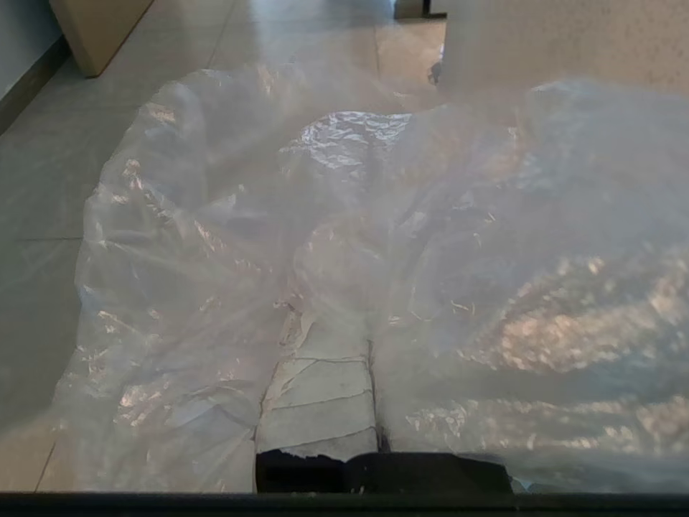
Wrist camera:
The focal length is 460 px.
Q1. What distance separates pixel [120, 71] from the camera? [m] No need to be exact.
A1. The depth is 1.67 metres.

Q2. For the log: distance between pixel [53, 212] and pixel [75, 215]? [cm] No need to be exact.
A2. My estimate is 12 centimetres.

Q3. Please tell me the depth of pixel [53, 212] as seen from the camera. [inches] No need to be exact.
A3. The camera is 45 inches from pixel [53, 212].

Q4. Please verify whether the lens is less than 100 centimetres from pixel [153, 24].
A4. no

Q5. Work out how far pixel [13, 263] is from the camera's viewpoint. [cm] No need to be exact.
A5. Roughly 103 centimetres.

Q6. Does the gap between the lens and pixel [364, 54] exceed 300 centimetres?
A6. no

